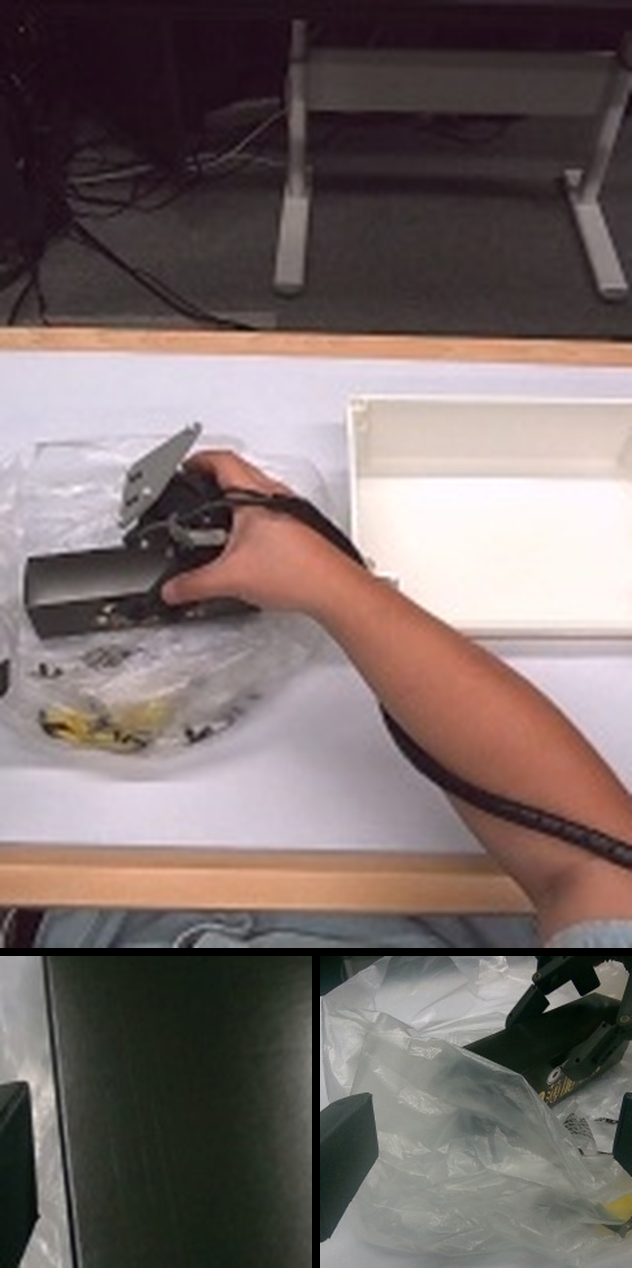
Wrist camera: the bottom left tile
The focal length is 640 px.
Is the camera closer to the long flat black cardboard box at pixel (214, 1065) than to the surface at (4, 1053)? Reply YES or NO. YES
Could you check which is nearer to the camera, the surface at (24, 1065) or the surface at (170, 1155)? the surface at (170, 1155)
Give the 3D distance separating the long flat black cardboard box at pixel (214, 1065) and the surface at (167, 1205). roughly 2.1 cm
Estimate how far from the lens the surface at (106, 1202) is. roughly 8.1 cm
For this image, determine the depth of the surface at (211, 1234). roughly 7.9 cm
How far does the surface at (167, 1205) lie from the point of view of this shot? roughly 8.1 cm
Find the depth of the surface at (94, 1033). roughly 9.0 cm
